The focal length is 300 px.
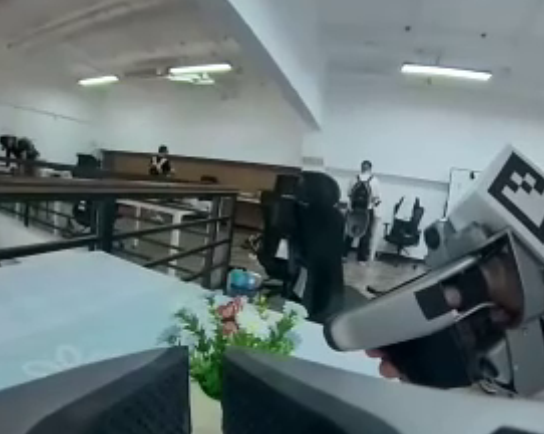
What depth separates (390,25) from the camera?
3.94 m

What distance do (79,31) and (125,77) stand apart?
1239 mm

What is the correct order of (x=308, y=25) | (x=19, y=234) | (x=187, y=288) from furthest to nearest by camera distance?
(x=308, y=25) > (x=19, y=234) > (x=187, y=288)

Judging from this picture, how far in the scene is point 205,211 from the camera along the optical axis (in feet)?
9.24

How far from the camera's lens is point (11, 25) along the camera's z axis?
3.54m

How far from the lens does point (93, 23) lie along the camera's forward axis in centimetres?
387.2

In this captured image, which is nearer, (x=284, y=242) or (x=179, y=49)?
(x=284, y=242)

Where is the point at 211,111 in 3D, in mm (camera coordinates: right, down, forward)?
(-1070, -1957, 5315)

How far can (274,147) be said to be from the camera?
535.2cm

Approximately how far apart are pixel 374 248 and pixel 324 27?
3.62 m

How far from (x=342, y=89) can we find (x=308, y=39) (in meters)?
1.73

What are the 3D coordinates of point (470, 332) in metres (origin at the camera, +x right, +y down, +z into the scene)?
(0.148, 0.084, 0.207)

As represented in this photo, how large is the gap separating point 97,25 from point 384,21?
4511mm

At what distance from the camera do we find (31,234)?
3046 millimetres

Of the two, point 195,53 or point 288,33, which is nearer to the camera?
point 288,33

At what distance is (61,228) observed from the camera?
10.542ft

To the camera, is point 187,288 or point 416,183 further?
point 416,183

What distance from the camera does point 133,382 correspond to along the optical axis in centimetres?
7.6

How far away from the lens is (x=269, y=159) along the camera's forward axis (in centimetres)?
536.9

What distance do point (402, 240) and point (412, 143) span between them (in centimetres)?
166.7

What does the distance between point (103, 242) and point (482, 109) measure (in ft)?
20.36

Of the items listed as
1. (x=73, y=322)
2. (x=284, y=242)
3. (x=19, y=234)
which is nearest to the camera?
(x=73, y=322)

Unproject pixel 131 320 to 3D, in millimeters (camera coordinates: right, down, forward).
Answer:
(-281, 218, 562)
